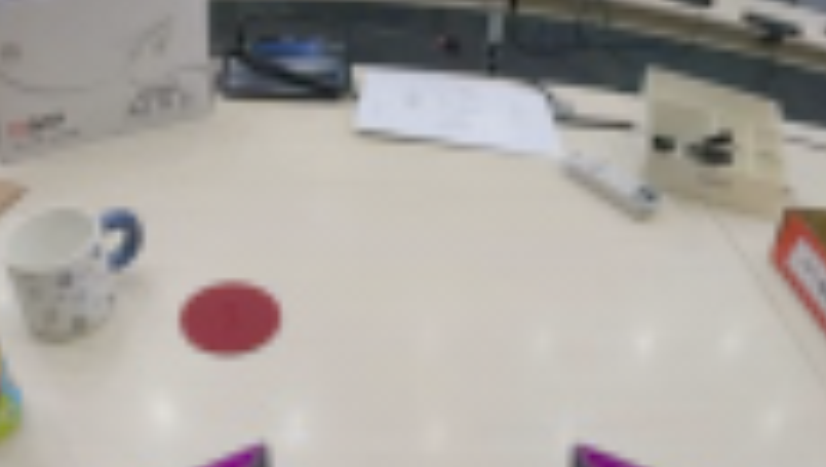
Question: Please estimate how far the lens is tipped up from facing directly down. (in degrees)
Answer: 56°

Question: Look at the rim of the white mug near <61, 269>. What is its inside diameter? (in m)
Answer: 0.086m

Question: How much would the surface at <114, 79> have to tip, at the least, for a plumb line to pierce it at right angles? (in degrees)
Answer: 88°

